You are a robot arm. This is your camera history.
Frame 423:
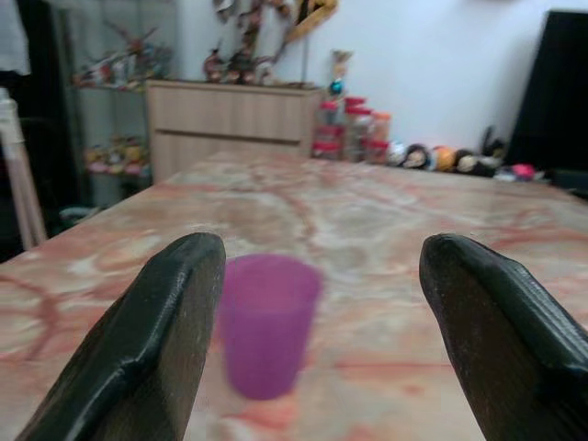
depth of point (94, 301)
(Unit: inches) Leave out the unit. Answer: 13.7
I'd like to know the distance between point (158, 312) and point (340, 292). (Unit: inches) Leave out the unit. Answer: 13.7
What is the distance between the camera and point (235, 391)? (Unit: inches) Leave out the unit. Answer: 10.4
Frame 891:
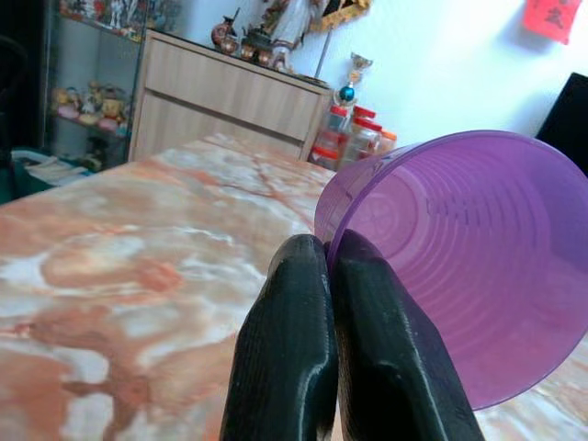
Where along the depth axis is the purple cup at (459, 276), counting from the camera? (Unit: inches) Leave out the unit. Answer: 6.0
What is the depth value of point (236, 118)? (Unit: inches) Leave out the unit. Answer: 46.6
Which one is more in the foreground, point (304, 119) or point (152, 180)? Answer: point (152, 180)
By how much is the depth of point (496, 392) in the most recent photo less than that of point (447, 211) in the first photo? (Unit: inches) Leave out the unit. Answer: 22.6
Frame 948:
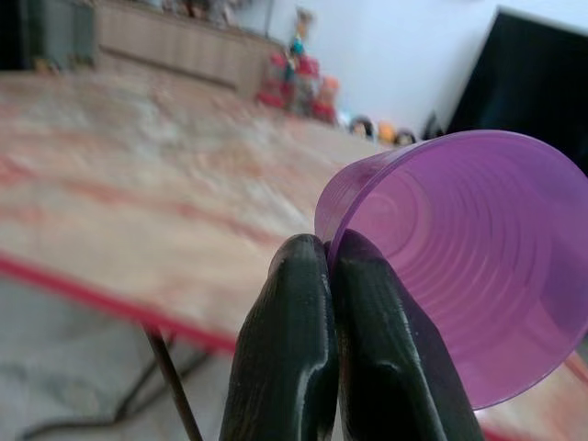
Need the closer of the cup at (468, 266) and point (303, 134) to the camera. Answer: cup at (468, 266)
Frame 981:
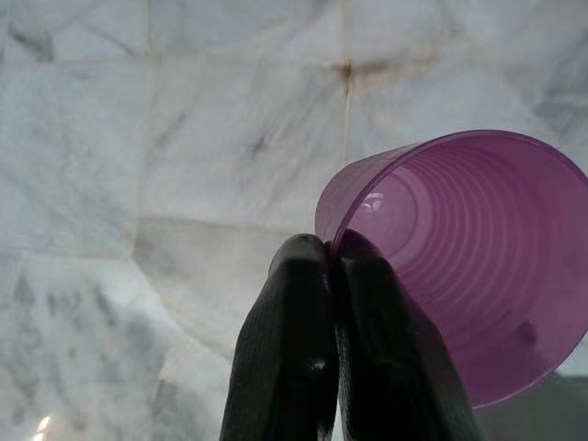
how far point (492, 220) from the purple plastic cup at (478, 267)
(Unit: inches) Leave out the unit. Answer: 0.8
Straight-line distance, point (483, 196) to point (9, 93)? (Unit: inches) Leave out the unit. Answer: 39.6
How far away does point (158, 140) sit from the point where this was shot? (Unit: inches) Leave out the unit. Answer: 28.8
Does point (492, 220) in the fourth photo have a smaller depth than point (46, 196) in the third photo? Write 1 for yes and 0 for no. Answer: 1
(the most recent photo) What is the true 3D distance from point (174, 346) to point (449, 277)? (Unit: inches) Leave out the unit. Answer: 25.5
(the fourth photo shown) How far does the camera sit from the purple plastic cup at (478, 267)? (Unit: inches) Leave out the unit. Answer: 5.5
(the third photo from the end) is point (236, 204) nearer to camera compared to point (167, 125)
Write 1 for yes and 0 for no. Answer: 1
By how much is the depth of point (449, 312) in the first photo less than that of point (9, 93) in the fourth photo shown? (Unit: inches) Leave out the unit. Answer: 28.2
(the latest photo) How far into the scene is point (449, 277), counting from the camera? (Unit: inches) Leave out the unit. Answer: 5.9
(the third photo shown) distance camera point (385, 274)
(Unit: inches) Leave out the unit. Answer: 2.8
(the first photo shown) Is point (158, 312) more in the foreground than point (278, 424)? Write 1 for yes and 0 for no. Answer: 1
